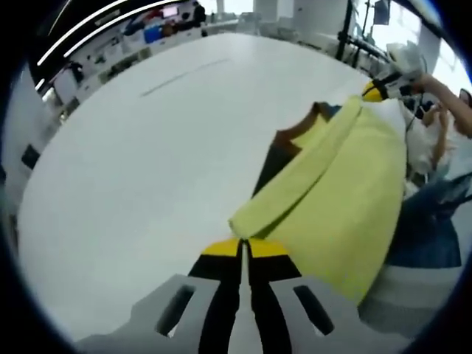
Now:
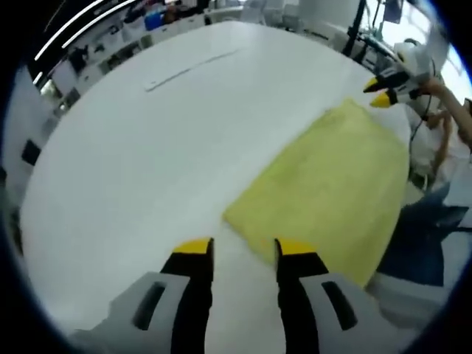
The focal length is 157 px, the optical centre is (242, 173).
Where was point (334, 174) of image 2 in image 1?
[329, 164]
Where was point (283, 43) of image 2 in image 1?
[277, 51]
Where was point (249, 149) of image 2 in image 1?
[239, 142]
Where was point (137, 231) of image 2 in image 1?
[122, 224]
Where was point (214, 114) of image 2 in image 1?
[206, 113]
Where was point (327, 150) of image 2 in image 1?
[320, 142]
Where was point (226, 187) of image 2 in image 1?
[214, 179]
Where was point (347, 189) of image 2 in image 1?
[344, 179]
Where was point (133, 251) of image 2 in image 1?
[117, 245]
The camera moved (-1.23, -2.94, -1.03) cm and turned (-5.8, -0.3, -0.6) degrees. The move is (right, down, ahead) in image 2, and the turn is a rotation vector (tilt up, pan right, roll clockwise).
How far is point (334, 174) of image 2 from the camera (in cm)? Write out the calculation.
Same point in image 1: (329, 164)
Lens distortion: too large to triangulate
Estimated depth ≈ 18.8 cm
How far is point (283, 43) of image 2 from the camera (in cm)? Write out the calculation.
Same point in image 1: (277, 51)
Lens distortion: too large to triangulate
Estimated depth ≈ 43.0 cm
